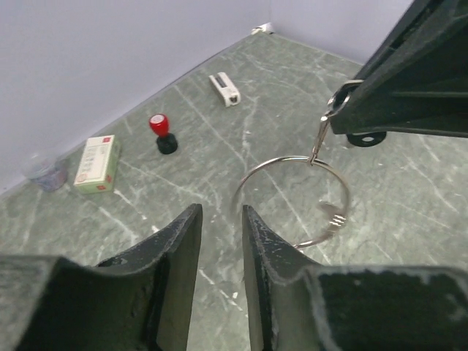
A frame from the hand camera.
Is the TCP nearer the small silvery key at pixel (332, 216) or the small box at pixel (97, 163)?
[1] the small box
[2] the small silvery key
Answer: 2
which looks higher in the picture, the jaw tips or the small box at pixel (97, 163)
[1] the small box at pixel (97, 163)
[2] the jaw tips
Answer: 1
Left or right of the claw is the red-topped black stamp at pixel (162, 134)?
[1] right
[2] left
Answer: 2
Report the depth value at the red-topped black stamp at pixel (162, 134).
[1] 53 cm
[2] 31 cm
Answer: 1
